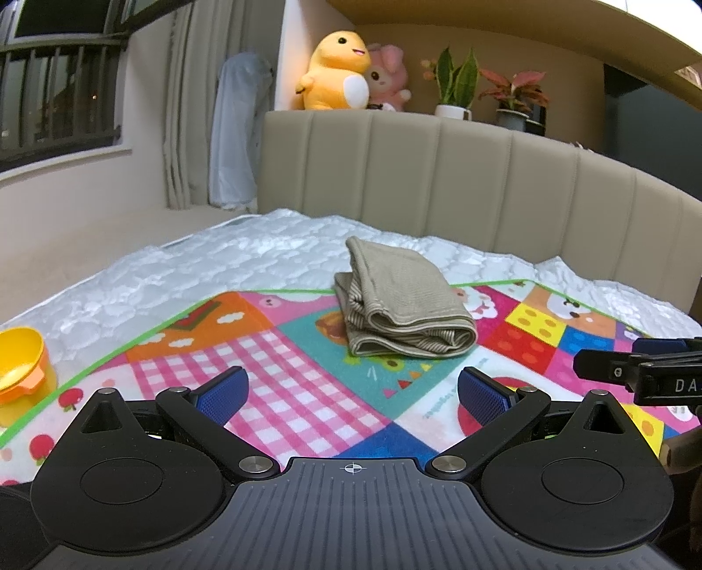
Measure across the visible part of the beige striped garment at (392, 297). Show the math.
Real span ≈ 17.8 cm
Edges: (336, 295), (461, 300)
Apparent span = sqrt((461 - 336)^2 + (300 - 295)^2) = 125 px
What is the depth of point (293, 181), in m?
0.927
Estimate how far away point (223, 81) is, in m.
1.292
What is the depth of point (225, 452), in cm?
6.4
